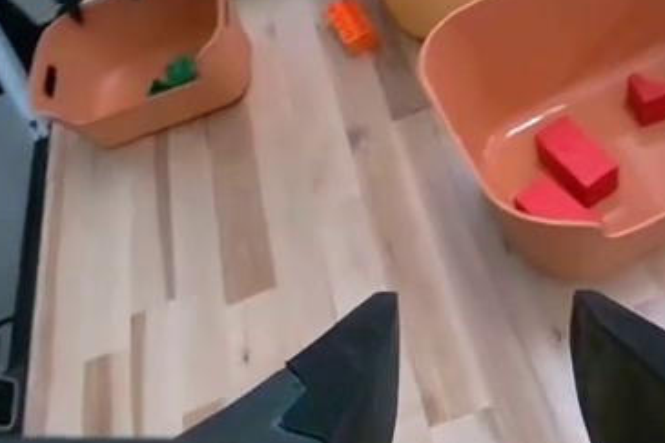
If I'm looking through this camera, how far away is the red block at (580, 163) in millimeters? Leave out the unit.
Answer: 416
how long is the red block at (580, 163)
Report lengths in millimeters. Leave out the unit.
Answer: 68
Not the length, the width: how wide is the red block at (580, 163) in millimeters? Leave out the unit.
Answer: 37
